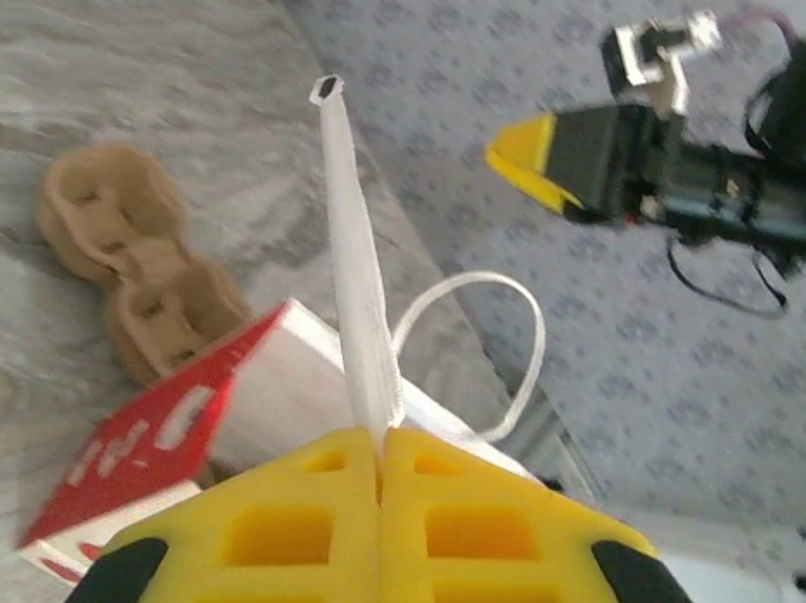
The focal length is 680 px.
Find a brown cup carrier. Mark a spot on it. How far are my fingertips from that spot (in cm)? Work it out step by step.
Where the fingertips would meet: at (377, 470), depth ≈ 9.3 cm
Brown cup carrier: at (111, 218), depth ≈ 58.0 cm
Ahead = object depth - fingertip depth = 58.0 - 9.3 = 48.7 cm
Right of the fingertips ≈ -22.1 cm
Down from the fingertips ≈ -3.2 cm
Straight-line distance = sqrt(ahead^2 + right^2 + down^2) = sqrt(48.7^2 + (-22.1)^2 + (-3.2)^2) = 53.6 cm
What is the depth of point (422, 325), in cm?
82.6
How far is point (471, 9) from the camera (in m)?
0.861
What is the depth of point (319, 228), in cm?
78.5
